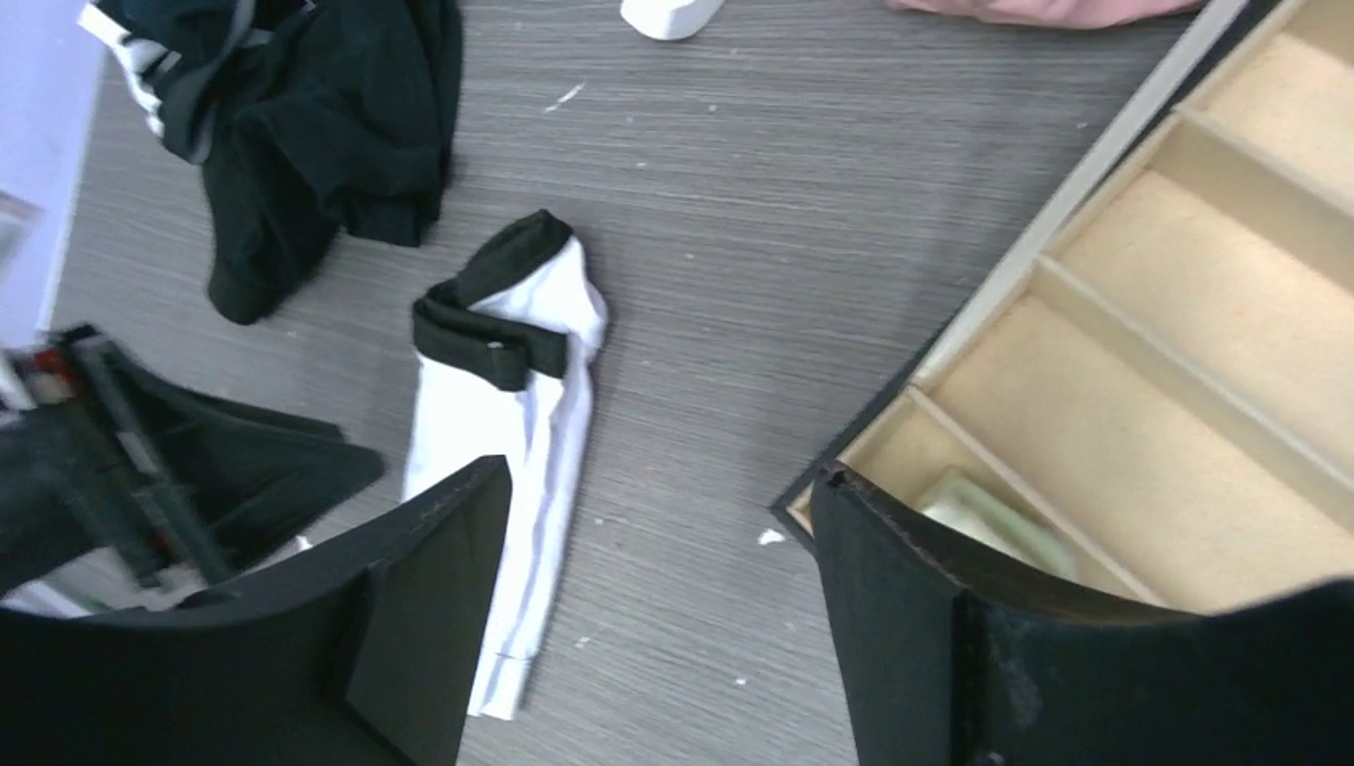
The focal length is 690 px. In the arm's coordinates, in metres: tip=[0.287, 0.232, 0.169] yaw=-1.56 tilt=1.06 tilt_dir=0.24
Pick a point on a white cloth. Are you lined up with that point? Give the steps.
White cloth: pixel (505, 358)
Spot straight below the gripper: (803, 482)
Error right in the picture ≈ -0.122 m
Error up in the picture ≈ 0.055 m
Picture right, in the arm's axes = (cos(yaw), sin(yaw)) = (cos(-1.56), sin(-1.56)) = (0.011, -1.000)
Picture up, in the arm's axes = (-sin(yaw), cos(yaw)) = (1.000, 0.011)
Move = error right × picture right + error up × picture up = -0.122 × (0.011, -1.000) + 0.055 × (1.000, 0.011) = (0.054, 0.123) m
Target = tip + move = (0.287, 0.232) + (0.054, 0.123) = (0.341, 0.355) m
Length of the move = √(0.054² + 0.123²) = 0.134 m
Lined up (within 0.02 m)? 0.134 ≥ 0.02, so no
